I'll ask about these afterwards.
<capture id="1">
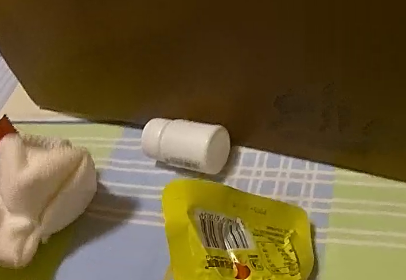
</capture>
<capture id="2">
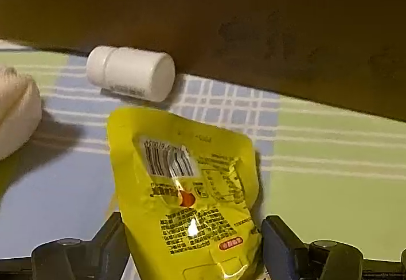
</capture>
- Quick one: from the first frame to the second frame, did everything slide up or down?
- Up
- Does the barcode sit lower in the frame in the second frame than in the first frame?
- No
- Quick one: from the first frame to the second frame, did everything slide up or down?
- Up
